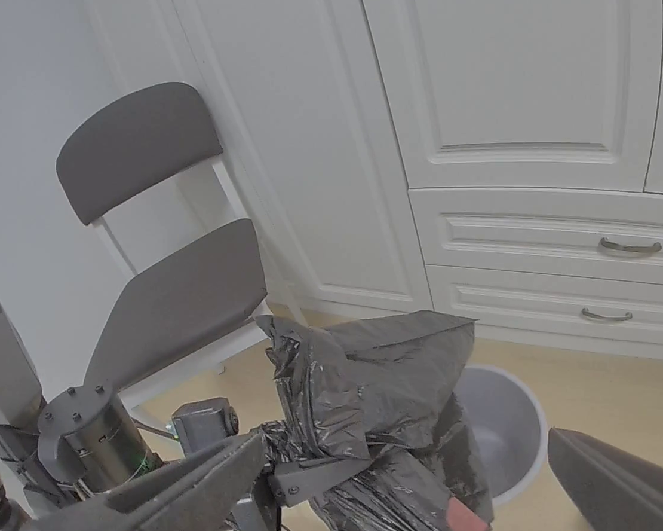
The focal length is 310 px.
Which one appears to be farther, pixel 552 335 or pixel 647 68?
pixel 552 335

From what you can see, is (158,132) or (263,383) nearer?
(158,132)

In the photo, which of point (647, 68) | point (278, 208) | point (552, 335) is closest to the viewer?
point (647, 68)

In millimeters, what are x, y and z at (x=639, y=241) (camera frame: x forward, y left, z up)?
(345, -494, 48)

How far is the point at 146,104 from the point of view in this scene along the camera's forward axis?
59.9cm

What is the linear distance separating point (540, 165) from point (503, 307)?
1.139 feet

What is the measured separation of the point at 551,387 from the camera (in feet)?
1.822

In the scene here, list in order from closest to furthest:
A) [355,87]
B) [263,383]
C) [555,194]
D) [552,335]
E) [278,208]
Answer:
[555,194] < [355,87] < [552,335] < [278,208] < [263,383]

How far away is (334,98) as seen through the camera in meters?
0.502

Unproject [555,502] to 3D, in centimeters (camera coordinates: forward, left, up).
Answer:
(38.1, -40.0, -45.1)

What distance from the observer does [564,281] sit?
483 mm

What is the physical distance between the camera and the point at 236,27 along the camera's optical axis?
19.36 inches

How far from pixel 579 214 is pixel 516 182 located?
0.390ft

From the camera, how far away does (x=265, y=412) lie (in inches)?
32.65

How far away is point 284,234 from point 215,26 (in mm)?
509

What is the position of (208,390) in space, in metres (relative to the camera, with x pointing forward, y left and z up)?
(0.978, 0.423, -0.407)

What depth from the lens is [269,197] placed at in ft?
2.508

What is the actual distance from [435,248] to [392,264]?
0.126 m

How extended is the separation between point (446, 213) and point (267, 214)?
47.0 centimetres

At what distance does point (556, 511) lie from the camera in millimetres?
367

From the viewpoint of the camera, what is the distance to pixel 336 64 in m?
0.456

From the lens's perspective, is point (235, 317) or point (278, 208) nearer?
point (235, 317)

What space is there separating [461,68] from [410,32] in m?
0.089
